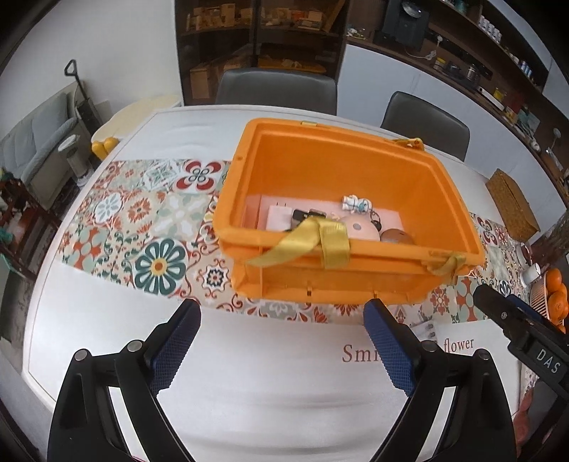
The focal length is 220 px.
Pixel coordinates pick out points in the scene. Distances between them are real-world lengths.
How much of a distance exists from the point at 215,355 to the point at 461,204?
372 mm

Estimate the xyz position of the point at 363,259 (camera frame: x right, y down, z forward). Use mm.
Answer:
(74, 16, 188)

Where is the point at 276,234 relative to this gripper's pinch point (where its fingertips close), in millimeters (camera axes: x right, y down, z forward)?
(-4, -40, 30)

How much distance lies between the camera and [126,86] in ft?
3.468

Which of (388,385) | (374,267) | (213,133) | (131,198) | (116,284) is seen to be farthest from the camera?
(213,133)

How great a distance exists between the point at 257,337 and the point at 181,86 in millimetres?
1322

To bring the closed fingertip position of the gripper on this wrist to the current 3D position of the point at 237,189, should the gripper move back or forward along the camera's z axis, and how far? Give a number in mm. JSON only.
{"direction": "forward", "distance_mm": 55}

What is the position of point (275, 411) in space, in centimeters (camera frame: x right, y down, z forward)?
(-0.8, 20.4, 20.6)

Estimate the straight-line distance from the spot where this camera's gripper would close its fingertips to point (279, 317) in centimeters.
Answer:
15.4

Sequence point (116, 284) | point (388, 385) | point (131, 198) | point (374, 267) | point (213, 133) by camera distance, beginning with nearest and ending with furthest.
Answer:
1. point (374, 267)
2. point (388, 385)
3. point (116, 284)
4. point (131, 198)
5. point (213, 133)

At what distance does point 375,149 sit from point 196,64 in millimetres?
1272

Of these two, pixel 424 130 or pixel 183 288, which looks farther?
pixel 424 130

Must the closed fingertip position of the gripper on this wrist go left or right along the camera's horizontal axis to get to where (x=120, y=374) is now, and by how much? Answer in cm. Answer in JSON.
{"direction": "left", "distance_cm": 5.6}

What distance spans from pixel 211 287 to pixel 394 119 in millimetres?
726

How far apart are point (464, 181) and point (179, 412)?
0.898 meters

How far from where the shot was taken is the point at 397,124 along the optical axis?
58.4 cm

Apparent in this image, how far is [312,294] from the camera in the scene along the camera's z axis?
0.274 meters

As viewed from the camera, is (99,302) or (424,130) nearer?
(99,302)

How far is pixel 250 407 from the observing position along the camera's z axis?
20.6 cm

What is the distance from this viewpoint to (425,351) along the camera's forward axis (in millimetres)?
64

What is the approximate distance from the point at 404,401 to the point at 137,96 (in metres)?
2.136

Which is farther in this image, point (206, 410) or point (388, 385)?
point (388, 385)

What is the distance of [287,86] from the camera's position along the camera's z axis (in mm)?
545

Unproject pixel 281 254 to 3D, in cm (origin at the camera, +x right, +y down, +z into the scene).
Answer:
(-0.1, 0.9, 16.0)

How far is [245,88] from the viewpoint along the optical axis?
55.3 centimetres

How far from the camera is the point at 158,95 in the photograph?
119.2 centimetres

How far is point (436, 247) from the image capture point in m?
0.258
